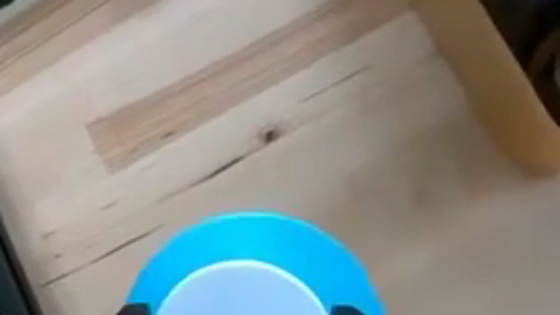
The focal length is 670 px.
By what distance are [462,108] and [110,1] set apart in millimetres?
147

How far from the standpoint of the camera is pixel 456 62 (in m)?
0.256

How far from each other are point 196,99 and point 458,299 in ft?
0.406

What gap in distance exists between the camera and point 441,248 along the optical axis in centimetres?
25.0

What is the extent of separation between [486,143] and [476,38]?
0.052m

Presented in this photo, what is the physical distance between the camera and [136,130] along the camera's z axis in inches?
10.58

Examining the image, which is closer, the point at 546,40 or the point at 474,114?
the point at 546,40

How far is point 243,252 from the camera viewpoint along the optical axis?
0.377 feet

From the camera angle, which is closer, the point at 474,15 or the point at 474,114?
the point at 474,15

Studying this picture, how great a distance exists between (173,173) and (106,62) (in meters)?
0.056

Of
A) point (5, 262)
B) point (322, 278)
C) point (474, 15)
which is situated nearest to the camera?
point (322, 278)

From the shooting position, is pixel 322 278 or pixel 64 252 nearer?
pixel 322 278

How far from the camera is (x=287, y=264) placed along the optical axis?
11.4cm

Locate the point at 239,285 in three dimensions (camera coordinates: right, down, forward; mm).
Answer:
(-6, 19, 96)

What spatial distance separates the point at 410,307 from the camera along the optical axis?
246 millimetres

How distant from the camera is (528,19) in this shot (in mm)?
210

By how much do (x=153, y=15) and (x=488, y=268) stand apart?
0.535ft

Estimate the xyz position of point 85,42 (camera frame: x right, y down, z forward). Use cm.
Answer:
(-8.2, -4.9, 27.9)

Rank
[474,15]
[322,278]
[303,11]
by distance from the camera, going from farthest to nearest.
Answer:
[303,11] > [474,15] > [322,278]

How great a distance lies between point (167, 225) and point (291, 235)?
0.149m

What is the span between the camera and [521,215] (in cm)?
25.0

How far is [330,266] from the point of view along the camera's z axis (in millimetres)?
117

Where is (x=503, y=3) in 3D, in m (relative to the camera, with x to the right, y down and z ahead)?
(0.062, -0.043, 0.209)
